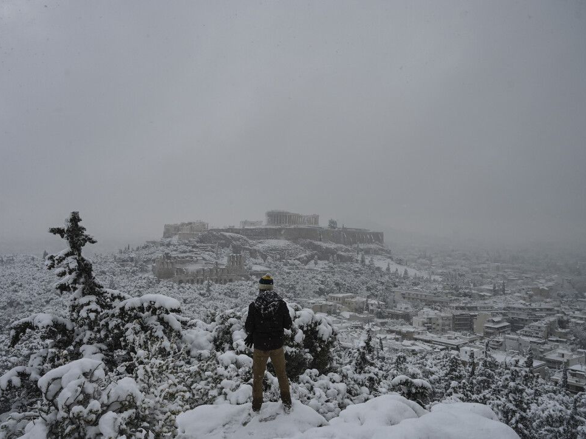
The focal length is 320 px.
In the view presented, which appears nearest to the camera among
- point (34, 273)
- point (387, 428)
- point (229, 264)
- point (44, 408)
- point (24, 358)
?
point (44, 408)

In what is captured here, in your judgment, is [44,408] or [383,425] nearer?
[44,408]

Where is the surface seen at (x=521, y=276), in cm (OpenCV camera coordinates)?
(4866, 1222, 6953)

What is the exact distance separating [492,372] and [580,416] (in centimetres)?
334

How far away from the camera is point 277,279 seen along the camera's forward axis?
180ft

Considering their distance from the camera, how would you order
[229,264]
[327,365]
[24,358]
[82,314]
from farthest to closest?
[229,264] > [24,358] > [327,365] > [82,314]

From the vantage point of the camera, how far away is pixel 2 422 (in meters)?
2.87

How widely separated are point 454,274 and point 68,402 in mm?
88915

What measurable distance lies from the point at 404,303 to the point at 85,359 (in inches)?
2121

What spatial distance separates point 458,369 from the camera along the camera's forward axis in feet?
49.8

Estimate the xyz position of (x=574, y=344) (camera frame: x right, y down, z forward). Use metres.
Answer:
(26.42, 11.76, 30.65)

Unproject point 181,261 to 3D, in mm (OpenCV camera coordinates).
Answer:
(-18461, 7033, 52876)

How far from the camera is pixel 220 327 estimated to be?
792 cm

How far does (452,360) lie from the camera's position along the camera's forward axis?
15481 mm

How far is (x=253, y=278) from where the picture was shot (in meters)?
53.4

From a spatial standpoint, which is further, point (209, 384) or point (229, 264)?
point (229, 264)

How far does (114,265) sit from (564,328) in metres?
58.8

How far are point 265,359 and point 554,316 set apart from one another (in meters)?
47.4

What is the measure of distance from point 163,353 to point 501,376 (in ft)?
57.5

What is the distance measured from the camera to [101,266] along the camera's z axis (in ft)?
150

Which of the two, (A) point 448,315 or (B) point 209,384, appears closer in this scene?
(B) point 209,384

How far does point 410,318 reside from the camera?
144 feet

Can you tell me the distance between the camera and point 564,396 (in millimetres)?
15163
